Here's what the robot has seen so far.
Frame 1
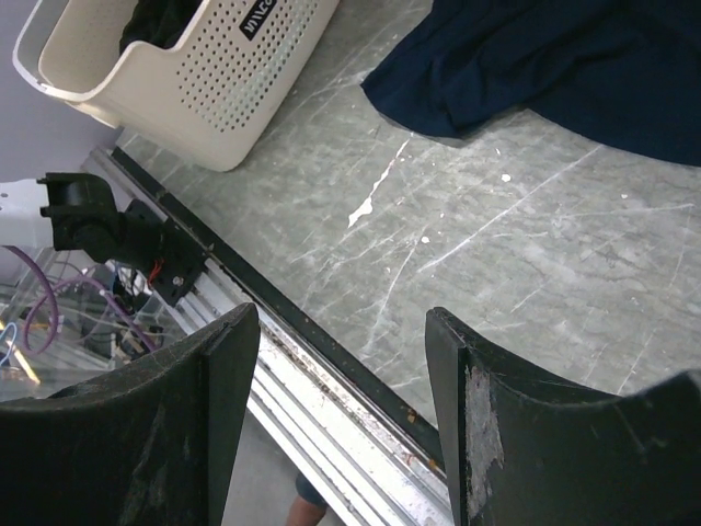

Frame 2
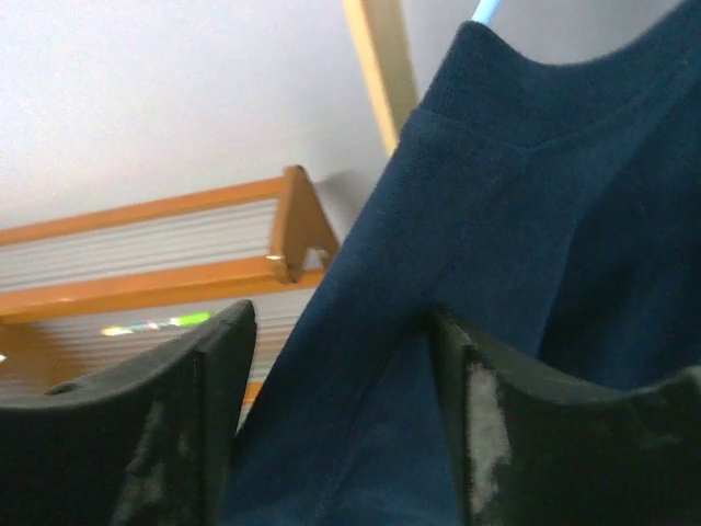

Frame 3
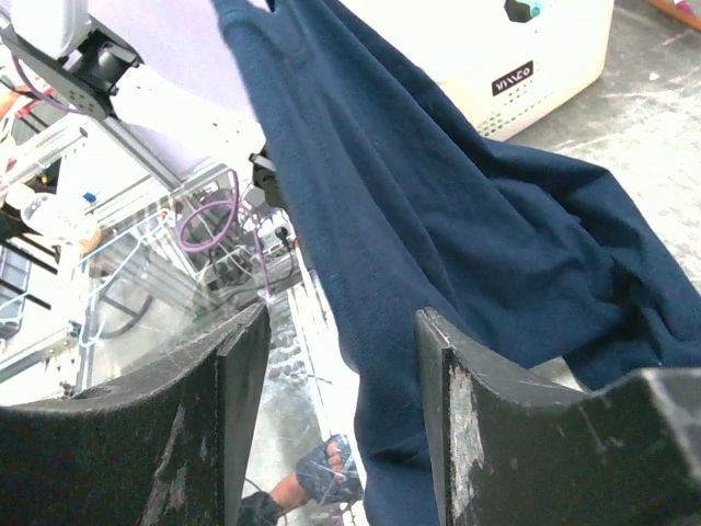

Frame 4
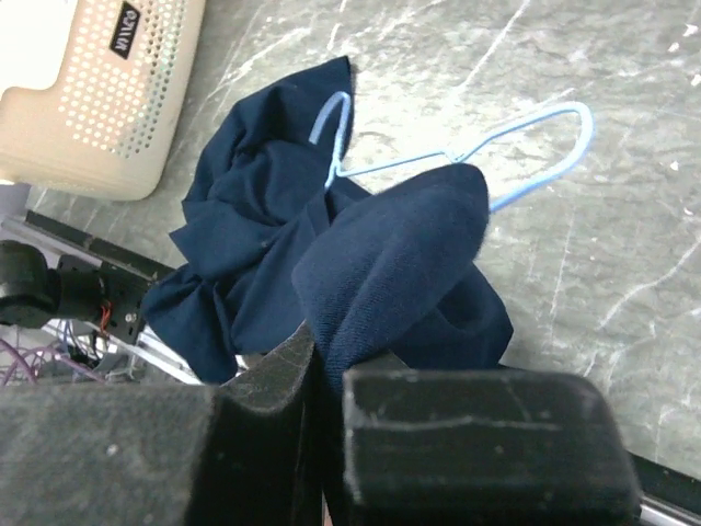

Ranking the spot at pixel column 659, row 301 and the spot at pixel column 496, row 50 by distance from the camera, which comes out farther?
spot at pixel column 496, row 50

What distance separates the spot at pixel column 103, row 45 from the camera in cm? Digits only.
44.5

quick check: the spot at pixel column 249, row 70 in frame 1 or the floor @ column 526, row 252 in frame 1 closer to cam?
floor @ column 526, row 252 in frame 1

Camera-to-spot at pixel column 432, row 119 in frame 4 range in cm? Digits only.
40.7

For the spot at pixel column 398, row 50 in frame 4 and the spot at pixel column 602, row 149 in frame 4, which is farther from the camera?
spot at pixel column 398, row 50 in frame 4

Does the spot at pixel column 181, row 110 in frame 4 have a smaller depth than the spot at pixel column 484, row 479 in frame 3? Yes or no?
no

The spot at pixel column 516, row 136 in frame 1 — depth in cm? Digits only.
40.9

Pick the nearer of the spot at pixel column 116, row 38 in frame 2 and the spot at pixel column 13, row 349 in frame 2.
spot at pixel column 116, row 38 in frame 2

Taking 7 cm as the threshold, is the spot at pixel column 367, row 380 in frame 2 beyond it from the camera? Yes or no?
yes

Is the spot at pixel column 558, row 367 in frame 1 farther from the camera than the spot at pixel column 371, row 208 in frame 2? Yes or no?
yes

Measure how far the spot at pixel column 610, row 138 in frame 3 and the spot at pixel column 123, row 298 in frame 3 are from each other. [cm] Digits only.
82.9

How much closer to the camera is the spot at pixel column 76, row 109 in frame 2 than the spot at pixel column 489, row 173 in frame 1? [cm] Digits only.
6.9

